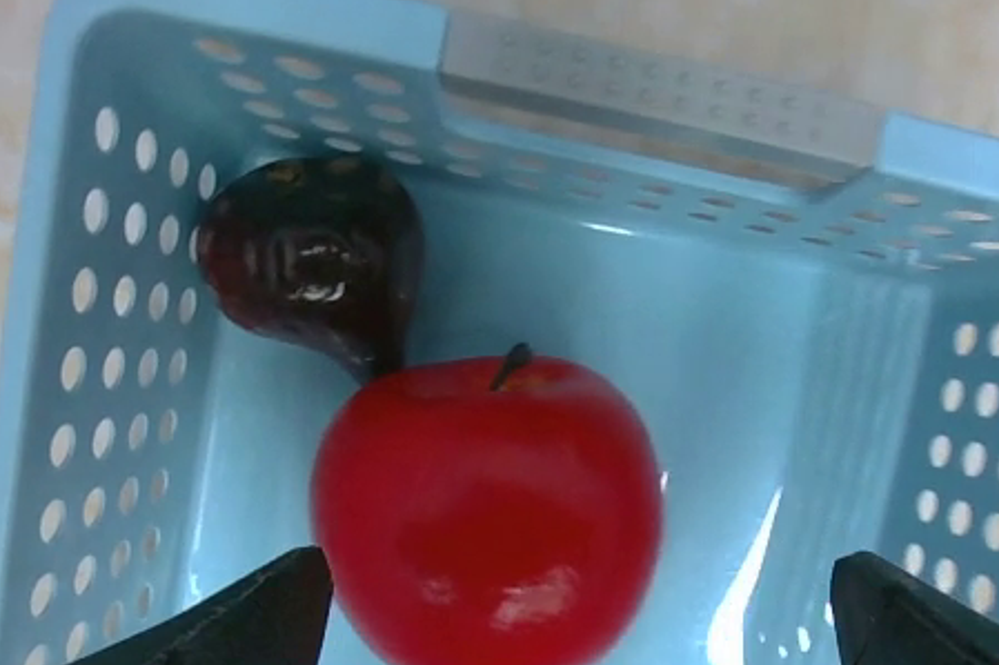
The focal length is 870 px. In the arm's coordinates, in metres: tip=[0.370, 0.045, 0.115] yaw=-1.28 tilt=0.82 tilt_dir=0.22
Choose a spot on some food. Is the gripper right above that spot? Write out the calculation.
Food: at (310, 245)
Spot straight below the gripper: (574, 553)
Offset right in the image ≈ -0.056 m
Offset up in the image ≈ 0.064 m
Image right, in the arm's axes = (cos(yaw), sin(yaw)) = (cos(-1.28), sin(-1.28)) = (0.287, -0.958)
Image up, in the arm's axes = (-sin(yaw), cos(yaw)) = (0.958, 0.287)
Move = offset right · image right + offset up · image up = -0.056 · (0.287, -0.958) + 0.064 · (0.958, 0.287) = (0.045, 0.072) m
Goal = tip + move = (0.370, 0.045) + (0.045, 0.072) = (0.415, 0.117) m
Distance to move = √(0.045² + 0.072²) = 0.085 m
Lined up (within 0.02 m)? 0.085 ≥ 0.02, so no
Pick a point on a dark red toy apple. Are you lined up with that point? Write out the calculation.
Dark red toy apple: at (488, 505)
Spot straight below the gripper: (574, 553)
Offset right in the image ≈ -0.017 m
Offset up in the image ≈ 0.009 m
Image right, in the arm's axes = (cos(yaw), sin(yaw)) = (cos(-1.28), sin(-1.28)) = (0.287, -0.958)
Image up, in the arm's axes = (-sin(yaw), cos(yaw)) = (0.958, 0.287)
Move = offset right · image right + offset up · image up = -0.017 · (0.287, -0.958) + 0.009 · (0.958, 0.287) = (0.004, 0.019) m
Goal = tip + move = (0.370, 0.045) + (0.004, 0.019) = (0.374, 0.064) m
Distance to move = √(0.004² + 0.019²) = 0.019 m
Lined up (within 0.02 m)? 0.019 < 0.02, so yes
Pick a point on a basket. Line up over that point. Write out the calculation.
Basket: at (884, 328)
Spot straight below the gripper: (574, 553)
Offset right in the image ≈ 0.090 m
Offset up in the image ≈ 0.050 m
Image right, in the arm's axes = (cos(yaw), sin(yaw)) = (cos(-1.28), sin(-1.28)) = (0.287, -0.958)
Image up, in the arm's axes = (-sin(yaw), cos(yaw)) = (0.958, 0.287)
Move = offset right · image right + offset up · image up = 0.090 · (0.287, -0.958) + 0.050 · (0.958, 0.287) = (0.074, -0.072) m
Goal = tip + move = (0.370, 0.045) + (0.074, -0.072) = (0.444, -0.027) m
Distance to move = √(0.074² + (-0.072)²) = 0.103 m
Lined up before the move (within 0.02 m)? 0.103 ≥ 0.02, so no
